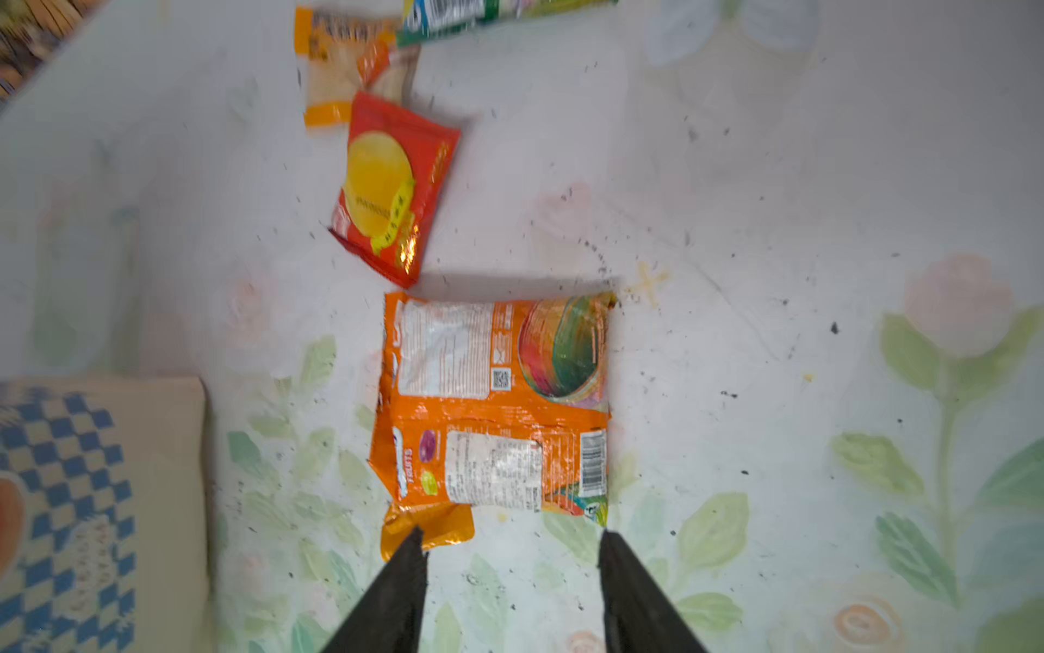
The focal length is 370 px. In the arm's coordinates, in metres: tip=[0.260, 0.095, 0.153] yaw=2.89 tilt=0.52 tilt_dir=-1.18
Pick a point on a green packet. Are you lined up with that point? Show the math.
Green packet: pixel (443, 21)
Spot straight below the gripper: (573, 430)
Gap right in the picture ~ -0.082 m
Gap up in the picture ~ 0.226 m
Picture right, in the arm's axes = (cos(yaw), sin(yaw)) = (cos(2.89), sin(2.89)) = (-0.969, 0.249)
Picture up, in the arm's axes = (-sin(yaw), cos(yaw)) = (-0.249, -0.969)
Move = gap right * picture right + gap up * picture up = -0.082 * (-0.969, 0.249) + 0.226 * (-0.249, -0.969) = (0.023, -0.239) m
Goal = tip + move = (0.260, 0.095) + (0.023, -0.239) = (0.283, -0.144) m
Length of the move = sqrt(0.023**2 + (-0.239)**2) = 0.240 m
Lined up (within 0.02 m)? 0.240 >= 0.02, so no
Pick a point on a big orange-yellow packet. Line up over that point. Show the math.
Big orange-yellow packet: pixel (491, 425)
Spot straight below the gripper: (573, 430)
Gap right in the picture ~ -0.047 m
Gap up in the picture ~ -0.001 m
Picture right, in the arm's axes = (cos(yaw), sin(yaw)) = (cos(2.89), sin(2.89)) = (-0.969, 0.249)
Picture up, in the arm's axes = (-sin(yaw), cos(yaw)) = (-0.249, -0.969)
Move = gap right * picture right + gap up * picture up = -0.047 * (-0.969, 0.249) + (-0.001) * (-0.249, -0.969) = (0.046, -0.011) m
Goal = tip + move = (0.260, 0.095) + (0.046, -0.011) = (0.306, 0.084) m
Length of the move = sqrt(0.046**2 + (-0.011)**2) = 0.047 m
Lined up already (within 0.02 m)? 0.047 >= 0.02, so no
